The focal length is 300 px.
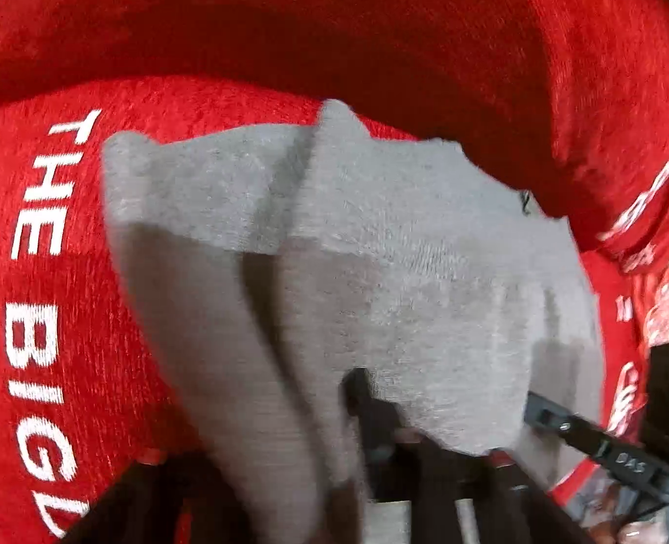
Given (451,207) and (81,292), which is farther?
(451,207)

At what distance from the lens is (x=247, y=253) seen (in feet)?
0.416

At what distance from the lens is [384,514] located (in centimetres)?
10.6

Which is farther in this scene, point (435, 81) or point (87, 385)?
point (435, 81)

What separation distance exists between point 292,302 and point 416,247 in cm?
8.1

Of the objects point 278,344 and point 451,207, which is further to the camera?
point 451,207

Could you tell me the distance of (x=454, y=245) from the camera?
0.178m

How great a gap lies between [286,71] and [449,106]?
117 millimetres

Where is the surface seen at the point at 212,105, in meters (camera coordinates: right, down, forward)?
(-0.073, -0.105, 0.155)

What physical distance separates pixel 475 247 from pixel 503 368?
0.264 ft

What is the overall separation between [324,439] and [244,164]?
5.20 inches

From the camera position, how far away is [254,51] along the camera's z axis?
0.463 feet

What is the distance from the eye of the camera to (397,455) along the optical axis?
80mm

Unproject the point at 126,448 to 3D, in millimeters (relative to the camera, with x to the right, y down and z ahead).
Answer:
(-96, 79, 96)

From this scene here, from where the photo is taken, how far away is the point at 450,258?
0.560 feet

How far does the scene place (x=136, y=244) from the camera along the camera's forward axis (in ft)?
0.343

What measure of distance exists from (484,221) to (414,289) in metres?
0.103

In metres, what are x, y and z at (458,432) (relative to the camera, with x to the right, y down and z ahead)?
(0.067, 0.083, 0.132)

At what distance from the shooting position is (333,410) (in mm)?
114

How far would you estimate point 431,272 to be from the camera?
0.161 meters

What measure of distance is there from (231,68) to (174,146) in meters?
0.071
